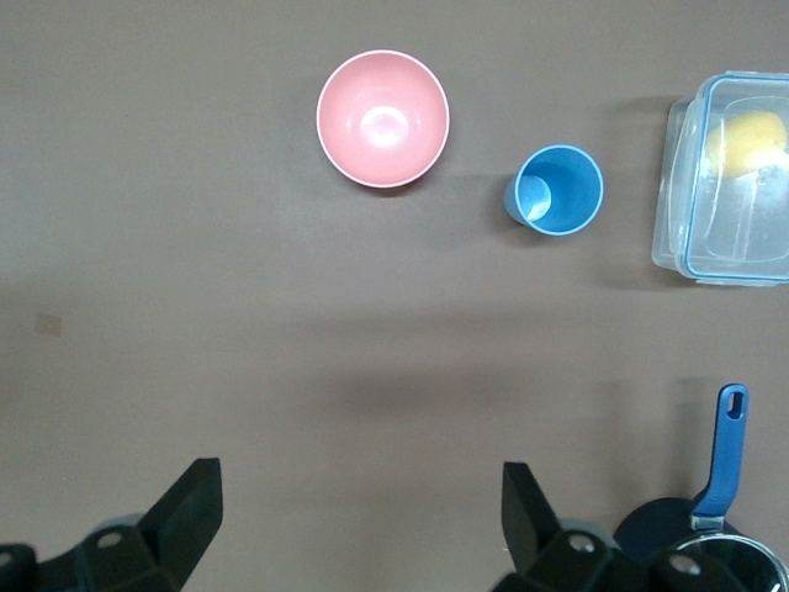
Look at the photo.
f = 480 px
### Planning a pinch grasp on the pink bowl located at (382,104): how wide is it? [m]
~0.134 metres

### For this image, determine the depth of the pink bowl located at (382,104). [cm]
~51.7 centimetres

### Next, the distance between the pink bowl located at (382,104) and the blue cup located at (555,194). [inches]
~8.5 inches

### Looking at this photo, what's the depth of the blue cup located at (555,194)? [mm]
~533 millimetres

